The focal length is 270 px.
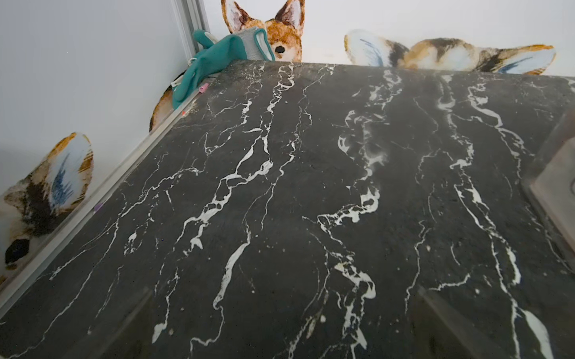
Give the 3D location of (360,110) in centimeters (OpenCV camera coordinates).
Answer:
(9.0, -8.1, 32.3)

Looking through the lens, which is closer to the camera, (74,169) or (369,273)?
(369,273)

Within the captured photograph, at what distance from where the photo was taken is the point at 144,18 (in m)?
0.331

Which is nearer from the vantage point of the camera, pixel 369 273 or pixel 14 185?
pixel 369 273

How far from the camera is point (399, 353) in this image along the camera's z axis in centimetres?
16.2

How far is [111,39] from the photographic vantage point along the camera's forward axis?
29.2 cm

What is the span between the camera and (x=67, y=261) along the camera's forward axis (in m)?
0.215

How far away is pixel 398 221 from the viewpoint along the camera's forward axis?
21.8 centimetres

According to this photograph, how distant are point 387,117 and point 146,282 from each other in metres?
0.283

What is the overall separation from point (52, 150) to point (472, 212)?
382 millimetres

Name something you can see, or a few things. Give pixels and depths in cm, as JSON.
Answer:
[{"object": "teal glove", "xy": [221, 58], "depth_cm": 42.1}]

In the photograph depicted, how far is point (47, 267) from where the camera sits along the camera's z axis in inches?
8.40

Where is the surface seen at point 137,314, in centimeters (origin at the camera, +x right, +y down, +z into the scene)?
(-4.7, 3.9, 8.8)

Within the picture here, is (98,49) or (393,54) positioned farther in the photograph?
(393,54)

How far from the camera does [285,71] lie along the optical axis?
0.409 m

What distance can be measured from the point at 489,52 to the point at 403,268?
37.1 cm

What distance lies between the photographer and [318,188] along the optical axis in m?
0.244

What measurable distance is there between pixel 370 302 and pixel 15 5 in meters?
0.346
